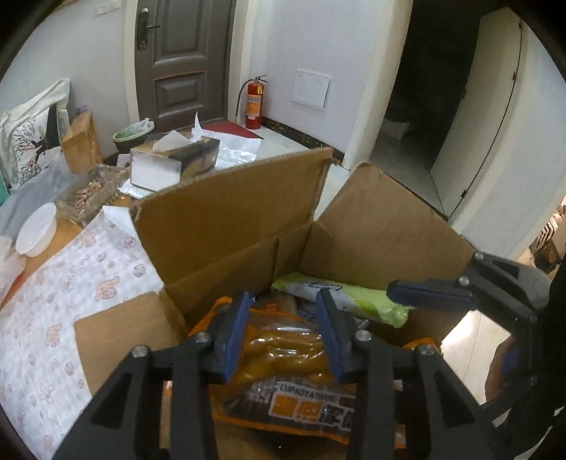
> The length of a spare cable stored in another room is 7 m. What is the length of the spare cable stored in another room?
The spare cable is 7 m long.
> Estimate the real-world distance between the fire extinguisher seen at [253, 103] and the open cardboard box seen at [226, 226].
190.7 centimeters
> So how far away from us is the open cardboard box seen at [226, 226] in this picture?
12.3 centimeters
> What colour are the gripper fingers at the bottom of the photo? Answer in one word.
Black
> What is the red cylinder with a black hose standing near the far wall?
A fire extinguisher
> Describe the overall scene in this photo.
An open cardboard box holding orange and green packets sits beside a table with a patterned cloth, with black gripper fingers in the foreground. Assorted items, including a white bowl and some bags, are on the left. Behind them are a dark door, white walls, a fire extinguisher and an open doorway.
